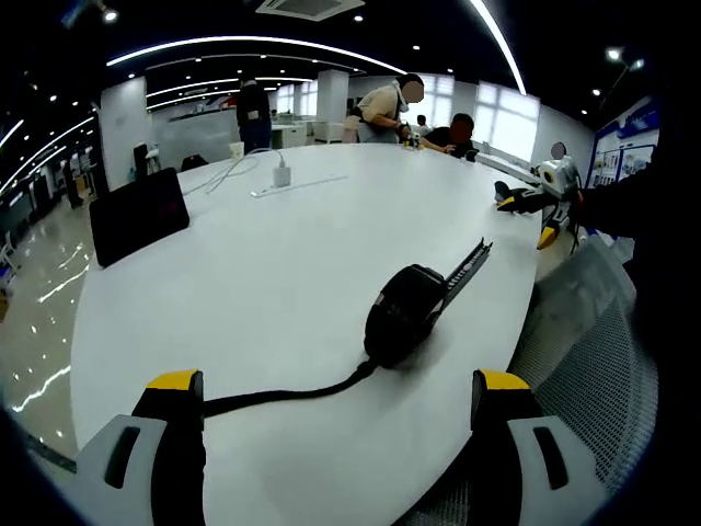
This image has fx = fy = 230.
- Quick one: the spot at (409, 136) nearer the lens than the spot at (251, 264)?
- no
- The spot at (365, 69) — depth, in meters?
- 4.68 m
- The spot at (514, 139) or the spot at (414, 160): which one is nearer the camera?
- the spot at (414, 160)
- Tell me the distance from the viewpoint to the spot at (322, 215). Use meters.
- 0.47 m
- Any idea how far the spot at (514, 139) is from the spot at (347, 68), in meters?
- 4.69 m
